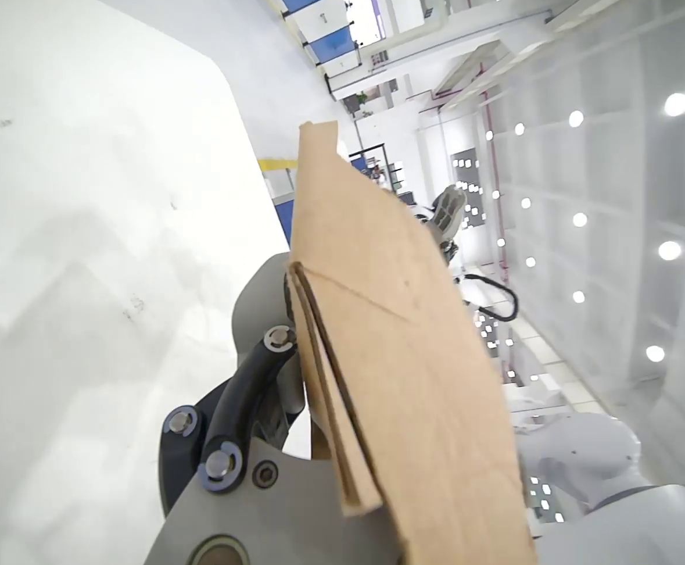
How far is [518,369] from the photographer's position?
948.6 centimetres

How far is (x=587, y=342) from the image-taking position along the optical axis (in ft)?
25.540

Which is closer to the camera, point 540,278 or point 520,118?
point 520,118

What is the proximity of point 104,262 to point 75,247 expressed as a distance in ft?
0.083

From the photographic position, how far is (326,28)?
15.815 ft

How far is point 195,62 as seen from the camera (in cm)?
41.0

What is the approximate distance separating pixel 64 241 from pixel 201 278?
151 mm

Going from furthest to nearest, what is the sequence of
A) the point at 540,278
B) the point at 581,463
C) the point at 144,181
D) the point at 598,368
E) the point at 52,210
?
the point at 540,278, the point at 598,368, the point at 581,463, the point at 144,181, the point at 52,210

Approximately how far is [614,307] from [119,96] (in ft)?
31.387

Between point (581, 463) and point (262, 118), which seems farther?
point (262, 118)

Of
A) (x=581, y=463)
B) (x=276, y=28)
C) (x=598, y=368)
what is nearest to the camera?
(x=581, y=463)

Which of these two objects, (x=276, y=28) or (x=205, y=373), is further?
(x=276, y=28)

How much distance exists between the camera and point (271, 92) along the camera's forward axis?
2.865 meters

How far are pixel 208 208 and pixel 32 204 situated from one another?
0.699 ft

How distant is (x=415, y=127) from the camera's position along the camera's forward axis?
26.949 ft

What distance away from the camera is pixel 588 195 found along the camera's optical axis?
6.707 metres

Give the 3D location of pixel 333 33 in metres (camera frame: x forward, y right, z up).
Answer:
(5.039, -0.163, 4.717)

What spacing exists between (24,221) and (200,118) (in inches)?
12.18

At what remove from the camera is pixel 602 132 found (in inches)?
234.40

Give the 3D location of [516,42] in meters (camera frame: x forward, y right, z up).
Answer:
(5.904, 3.842, 5.268)

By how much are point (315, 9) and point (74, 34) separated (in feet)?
18.954

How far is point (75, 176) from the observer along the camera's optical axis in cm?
20.6

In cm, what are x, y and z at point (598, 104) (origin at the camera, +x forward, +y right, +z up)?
(584.1, 555.5, 384.6)
